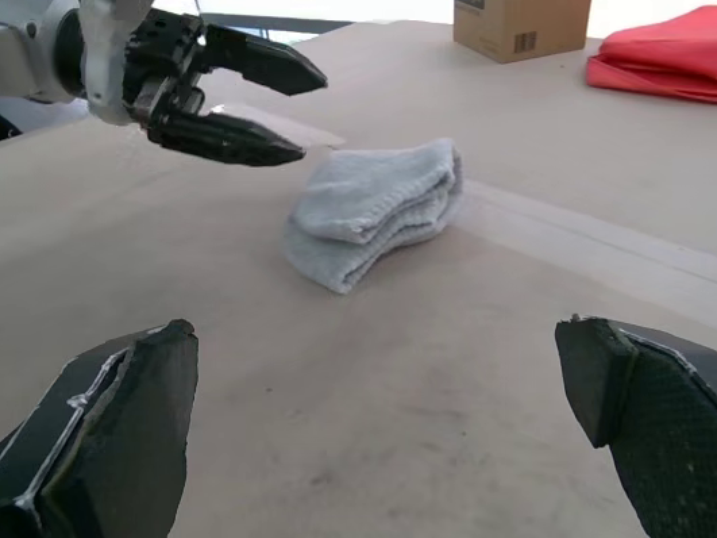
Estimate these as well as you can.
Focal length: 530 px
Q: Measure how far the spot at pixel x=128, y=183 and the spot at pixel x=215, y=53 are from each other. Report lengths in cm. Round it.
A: ~16 centimeters
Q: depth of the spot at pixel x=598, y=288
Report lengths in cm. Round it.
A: ~26 centimeters
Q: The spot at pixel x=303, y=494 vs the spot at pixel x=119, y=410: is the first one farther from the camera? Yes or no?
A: yes
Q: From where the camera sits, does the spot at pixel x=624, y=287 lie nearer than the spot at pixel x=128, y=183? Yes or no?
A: yes
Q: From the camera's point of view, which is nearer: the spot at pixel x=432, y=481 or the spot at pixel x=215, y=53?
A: the spot at pixel x=432, y=481
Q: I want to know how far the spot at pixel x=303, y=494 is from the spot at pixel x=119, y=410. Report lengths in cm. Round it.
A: ~14 centimeters
